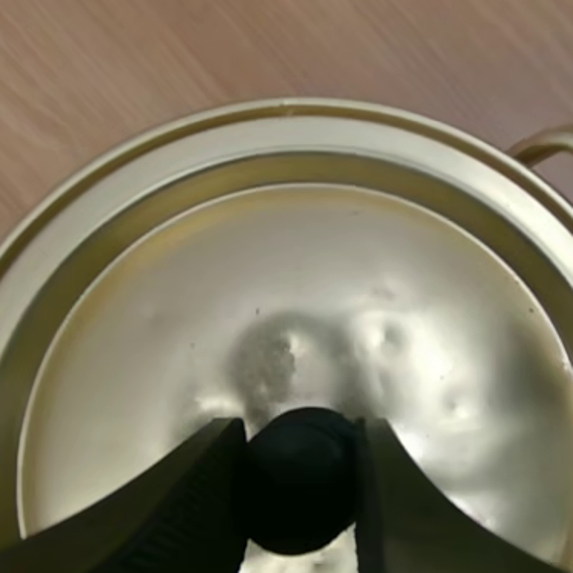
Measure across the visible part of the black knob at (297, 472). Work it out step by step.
Physical size: about 2.8 cm
Edges: (297, 409), (297, 555)
Apparent size = 555 - 409 = 146 px
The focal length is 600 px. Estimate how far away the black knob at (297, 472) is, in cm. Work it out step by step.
Depth = focal length * physical size / apparent size = 600 * 2.8 / 146 = 11.5 cm
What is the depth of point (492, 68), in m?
0.242
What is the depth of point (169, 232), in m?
0.148
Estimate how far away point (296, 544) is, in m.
0.116
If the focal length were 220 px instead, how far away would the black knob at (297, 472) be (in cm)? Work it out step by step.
Depth = focal length * physical size / apparent size = 220 * 2.8 / 146 = 4.2 cm
